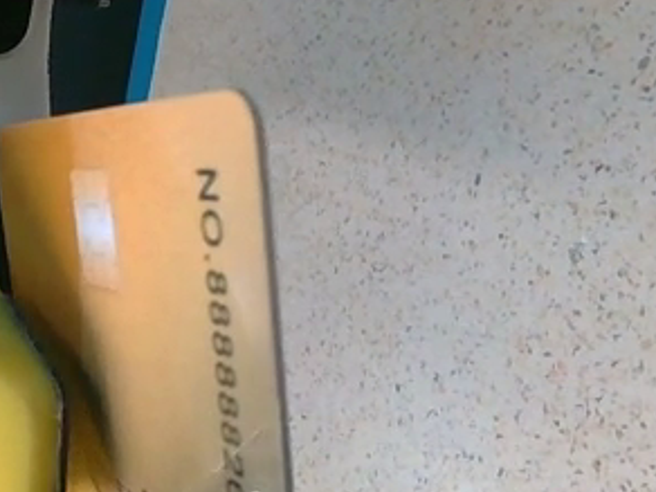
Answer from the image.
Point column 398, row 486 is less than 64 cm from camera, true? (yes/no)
Yes.
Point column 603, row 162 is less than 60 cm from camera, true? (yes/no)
Yes.
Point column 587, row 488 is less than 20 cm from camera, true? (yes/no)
No.
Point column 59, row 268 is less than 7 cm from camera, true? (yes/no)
No.
